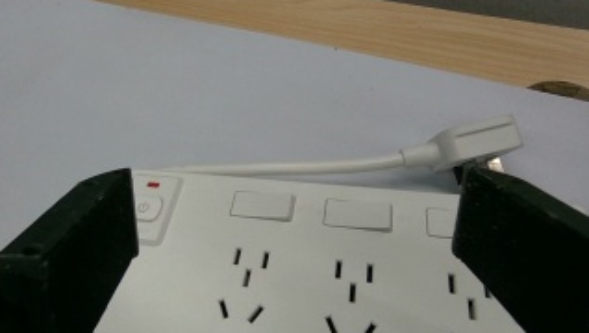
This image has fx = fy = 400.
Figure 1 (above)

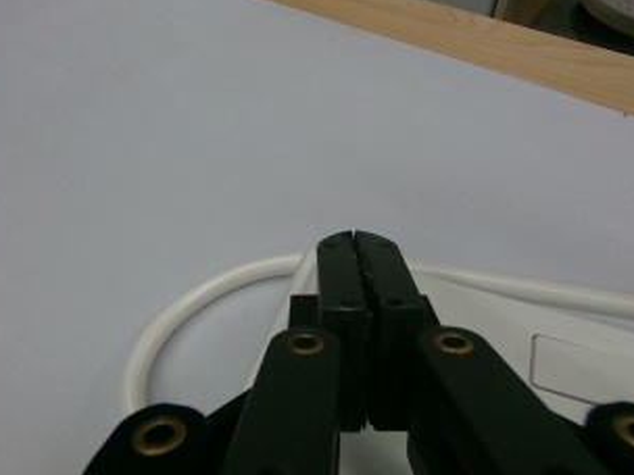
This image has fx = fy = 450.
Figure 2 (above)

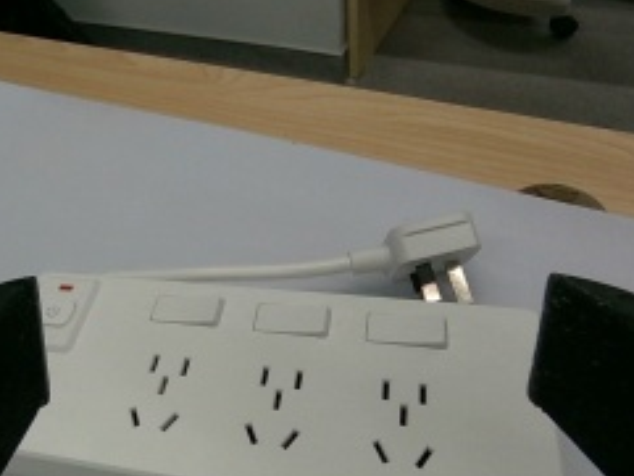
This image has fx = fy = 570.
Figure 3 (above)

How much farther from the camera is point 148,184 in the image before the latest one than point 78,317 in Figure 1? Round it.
11 cm
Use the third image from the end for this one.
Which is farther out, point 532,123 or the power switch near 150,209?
point 532,123
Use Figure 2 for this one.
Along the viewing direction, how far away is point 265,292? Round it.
roughly 15 cm
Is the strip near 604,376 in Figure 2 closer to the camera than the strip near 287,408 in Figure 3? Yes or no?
yes
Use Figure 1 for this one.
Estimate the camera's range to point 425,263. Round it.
roughly 17 cm
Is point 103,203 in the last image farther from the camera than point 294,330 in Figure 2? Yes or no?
yes
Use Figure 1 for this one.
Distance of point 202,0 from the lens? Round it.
roughly 39 cm
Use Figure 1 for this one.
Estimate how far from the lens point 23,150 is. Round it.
roughly 26 cm
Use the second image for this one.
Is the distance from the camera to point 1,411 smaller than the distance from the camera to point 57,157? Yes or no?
yes
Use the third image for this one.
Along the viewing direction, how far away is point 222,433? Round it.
roughly 20 cm
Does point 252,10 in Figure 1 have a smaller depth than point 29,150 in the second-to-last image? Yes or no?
no
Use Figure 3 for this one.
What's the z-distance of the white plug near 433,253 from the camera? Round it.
roughly 24 cm
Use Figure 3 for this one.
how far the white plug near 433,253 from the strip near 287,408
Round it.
roughly 9 cm
